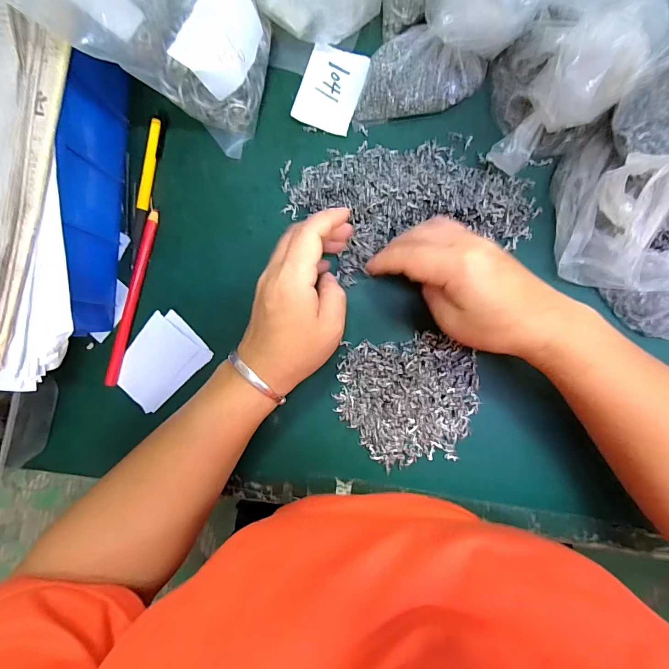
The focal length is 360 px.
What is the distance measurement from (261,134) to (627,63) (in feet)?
0.87

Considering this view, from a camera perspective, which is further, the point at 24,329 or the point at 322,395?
the point at 322,395

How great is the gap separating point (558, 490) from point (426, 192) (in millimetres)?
264

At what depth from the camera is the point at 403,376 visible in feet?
0.98

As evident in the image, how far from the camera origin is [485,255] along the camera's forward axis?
0.23m

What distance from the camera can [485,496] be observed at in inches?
11.80

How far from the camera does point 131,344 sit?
0.33 m

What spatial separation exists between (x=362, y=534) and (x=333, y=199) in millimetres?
249

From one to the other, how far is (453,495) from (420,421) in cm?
6.7

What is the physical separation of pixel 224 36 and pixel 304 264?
18.2 cm

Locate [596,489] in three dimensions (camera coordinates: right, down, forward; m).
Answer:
(0.212, 0.125, 0.296)

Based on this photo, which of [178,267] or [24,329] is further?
[178,267]

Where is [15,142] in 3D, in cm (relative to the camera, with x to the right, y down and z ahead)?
(-19.9, -12.0, 22.7)

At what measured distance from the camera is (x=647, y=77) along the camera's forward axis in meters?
0.25

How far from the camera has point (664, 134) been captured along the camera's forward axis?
0.822ft

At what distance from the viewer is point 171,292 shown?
0.32 m

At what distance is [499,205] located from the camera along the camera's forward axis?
0.29 metres

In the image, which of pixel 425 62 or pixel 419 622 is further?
pixel 425 62

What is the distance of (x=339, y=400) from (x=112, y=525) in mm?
176

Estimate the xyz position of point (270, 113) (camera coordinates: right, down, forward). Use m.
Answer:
(-0.057, -0.194, 0.320)

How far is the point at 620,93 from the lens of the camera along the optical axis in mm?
245

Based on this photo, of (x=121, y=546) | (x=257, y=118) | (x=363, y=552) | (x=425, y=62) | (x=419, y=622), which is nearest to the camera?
(x=419, y=622)

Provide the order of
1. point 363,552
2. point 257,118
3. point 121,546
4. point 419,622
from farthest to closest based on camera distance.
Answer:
point 257,118, point 121,546, point 363,552, point 419,622
